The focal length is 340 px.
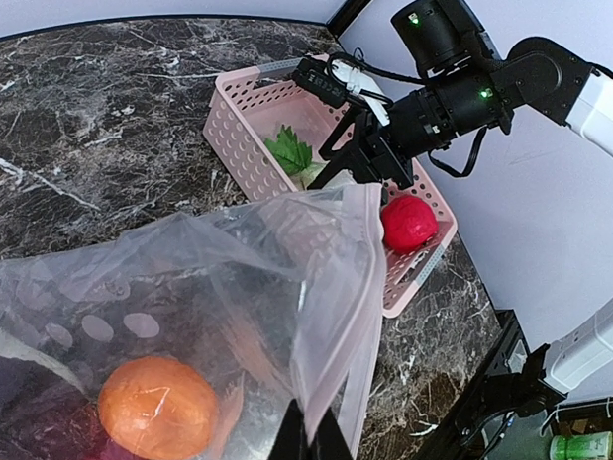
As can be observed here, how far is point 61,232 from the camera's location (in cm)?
25.3

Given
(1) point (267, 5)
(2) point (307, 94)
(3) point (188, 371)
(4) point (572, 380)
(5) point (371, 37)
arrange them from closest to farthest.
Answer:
(3) point (188, 371), (4) point (572, 380), (2) point (307, 94), (1) point (267, 5), (5) point (371, 37)

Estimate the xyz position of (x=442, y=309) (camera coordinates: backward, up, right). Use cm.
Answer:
(-48.1, -12.0, 20.7)

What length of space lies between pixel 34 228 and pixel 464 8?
41.8 cm

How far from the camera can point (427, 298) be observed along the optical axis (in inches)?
18.51

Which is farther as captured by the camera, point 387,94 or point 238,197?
point 387,94

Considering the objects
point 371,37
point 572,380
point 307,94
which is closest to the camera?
point 572,380

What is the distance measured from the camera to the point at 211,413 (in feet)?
0.622

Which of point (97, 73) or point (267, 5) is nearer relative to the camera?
point (97, 73)

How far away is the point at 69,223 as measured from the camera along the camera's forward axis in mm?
260

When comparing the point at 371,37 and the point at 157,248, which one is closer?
the point at 157,248

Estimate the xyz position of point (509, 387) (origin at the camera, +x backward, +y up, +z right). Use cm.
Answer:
(-40.2, -23.1, 30.0)

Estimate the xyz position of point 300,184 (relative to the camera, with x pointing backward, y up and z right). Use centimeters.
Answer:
(-40.0, 5.4, -0.7)

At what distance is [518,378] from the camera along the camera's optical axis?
39.5cm

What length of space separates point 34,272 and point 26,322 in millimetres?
44

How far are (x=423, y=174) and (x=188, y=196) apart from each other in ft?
0.981

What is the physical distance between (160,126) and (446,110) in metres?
0.297

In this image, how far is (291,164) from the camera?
0.392 metres

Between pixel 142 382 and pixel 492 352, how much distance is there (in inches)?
22.13

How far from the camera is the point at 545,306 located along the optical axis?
55.1 cm

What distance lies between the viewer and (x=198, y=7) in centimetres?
45.1

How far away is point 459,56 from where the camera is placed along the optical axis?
0.794 ft

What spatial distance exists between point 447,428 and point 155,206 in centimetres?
47.4
